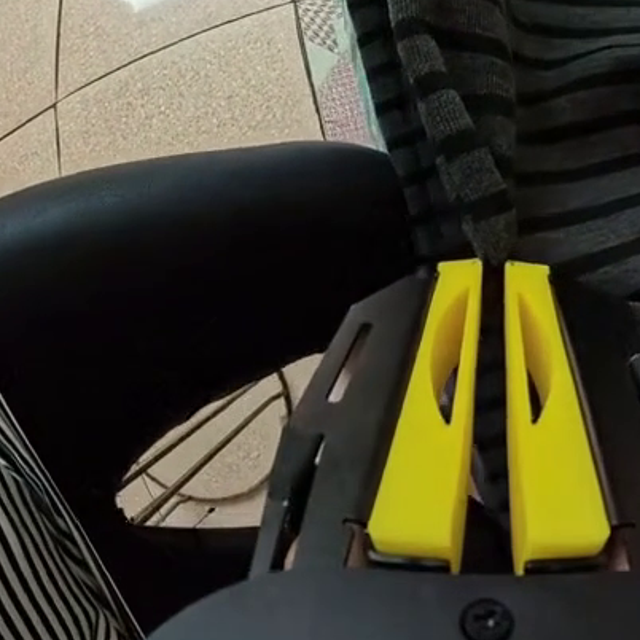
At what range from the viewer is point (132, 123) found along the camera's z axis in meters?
0.948

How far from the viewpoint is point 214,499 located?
1.066 m

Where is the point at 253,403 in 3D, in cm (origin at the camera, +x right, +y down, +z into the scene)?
(-15.0, 18.1, 100.3)

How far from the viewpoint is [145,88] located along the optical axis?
93.5cm

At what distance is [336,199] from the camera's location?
0.936 ft

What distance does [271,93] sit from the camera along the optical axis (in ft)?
2.861

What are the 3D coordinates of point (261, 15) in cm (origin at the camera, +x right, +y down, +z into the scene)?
(-17.6, -64.3, 85.8)

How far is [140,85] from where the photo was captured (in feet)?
3.074

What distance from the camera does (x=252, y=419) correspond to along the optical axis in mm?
1000

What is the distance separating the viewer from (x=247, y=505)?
104.7cm

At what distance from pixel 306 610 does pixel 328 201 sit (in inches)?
10.15

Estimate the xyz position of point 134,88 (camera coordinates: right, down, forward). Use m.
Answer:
(-0.464, -0.499, 0.941)

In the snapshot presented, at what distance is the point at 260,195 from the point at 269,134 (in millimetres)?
662

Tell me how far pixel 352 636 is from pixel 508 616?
0.064 ft

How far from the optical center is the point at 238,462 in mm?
1034
